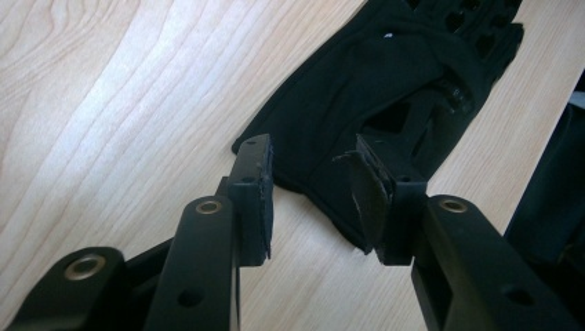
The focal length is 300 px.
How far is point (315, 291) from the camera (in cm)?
15.9
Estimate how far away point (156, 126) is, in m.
0.157
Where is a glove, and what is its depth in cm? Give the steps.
Position in the image: (392, 83)
Opposite edges: (330, 39), (456, 139)
Span in pixels = sqrt((456 - 330)^2 + (139 - 39)^2) = 161 px
True span ≈ 9.5 cm
Distance = focal length * true span / span in pixels = 300 * 9.5 / 161 = 17.7 cm
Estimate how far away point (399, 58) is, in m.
0.175
